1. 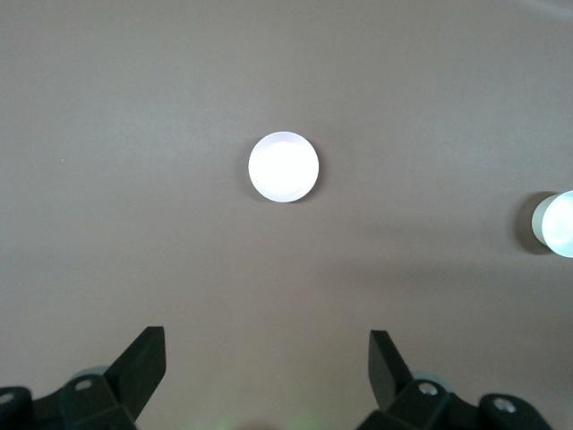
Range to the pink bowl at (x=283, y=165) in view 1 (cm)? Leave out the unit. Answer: 62.9
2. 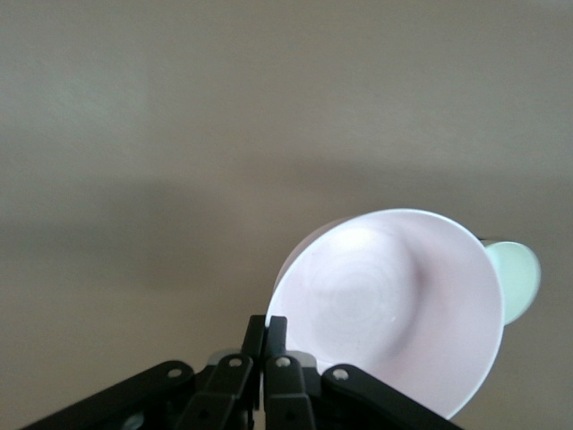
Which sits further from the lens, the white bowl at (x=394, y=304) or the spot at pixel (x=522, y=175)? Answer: spot at pixel (x=522, y=175)
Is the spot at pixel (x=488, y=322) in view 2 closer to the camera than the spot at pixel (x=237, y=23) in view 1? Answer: Yes.
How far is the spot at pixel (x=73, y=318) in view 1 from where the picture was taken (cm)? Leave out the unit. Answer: 67.6
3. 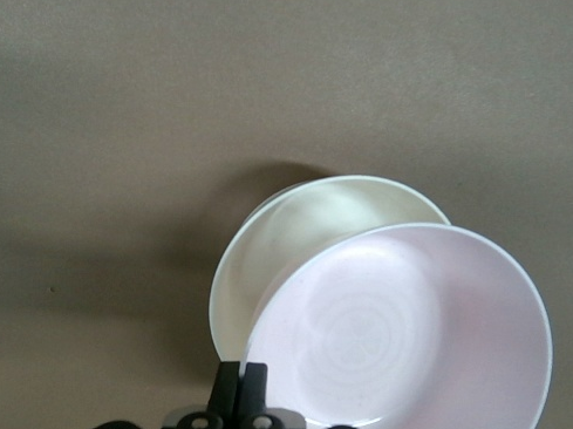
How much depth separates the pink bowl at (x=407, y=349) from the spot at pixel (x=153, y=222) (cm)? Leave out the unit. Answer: 3.6
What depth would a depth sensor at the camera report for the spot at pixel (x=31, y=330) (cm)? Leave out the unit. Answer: 21.9
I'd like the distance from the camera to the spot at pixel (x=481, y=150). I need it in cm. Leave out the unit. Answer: 24.0
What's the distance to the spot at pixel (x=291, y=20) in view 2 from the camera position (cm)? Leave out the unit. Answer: 36.3
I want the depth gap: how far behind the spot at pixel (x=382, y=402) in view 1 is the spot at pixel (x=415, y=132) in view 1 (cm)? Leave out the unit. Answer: 49.1
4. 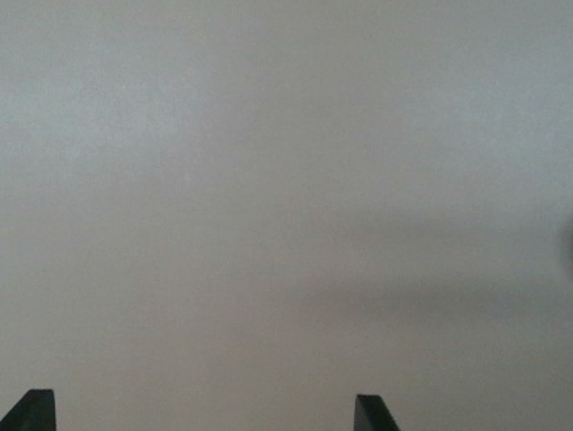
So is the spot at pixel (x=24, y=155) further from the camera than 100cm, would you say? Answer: No.
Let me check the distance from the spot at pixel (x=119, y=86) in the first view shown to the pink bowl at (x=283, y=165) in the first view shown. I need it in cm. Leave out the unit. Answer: 32.9
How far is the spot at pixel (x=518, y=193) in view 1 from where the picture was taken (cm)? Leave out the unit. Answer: 63.1
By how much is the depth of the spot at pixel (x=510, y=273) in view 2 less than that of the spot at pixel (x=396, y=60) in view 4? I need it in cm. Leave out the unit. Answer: 19.8
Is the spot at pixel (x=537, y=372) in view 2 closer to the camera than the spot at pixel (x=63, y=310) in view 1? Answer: Yes.
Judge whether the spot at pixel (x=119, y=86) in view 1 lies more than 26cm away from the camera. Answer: Yes.
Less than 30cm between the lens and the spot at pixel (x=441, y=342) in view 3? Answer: Yes.
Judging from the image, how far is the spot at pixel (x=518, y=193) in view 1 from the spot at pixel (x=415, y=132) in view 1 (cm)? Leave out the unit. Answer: 22.3
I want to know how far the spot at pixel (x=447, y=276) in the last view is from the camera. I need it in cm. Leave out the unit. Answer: 66.3
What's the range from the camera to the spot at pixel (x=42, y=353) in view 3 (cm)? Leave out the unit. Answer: 22.3
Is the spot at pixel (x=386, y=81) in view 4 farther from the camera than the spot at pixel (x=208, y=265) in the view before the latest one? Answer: Yes.
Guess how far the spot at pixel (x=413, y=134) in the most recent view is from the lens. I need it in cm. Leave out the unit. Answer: 64.3
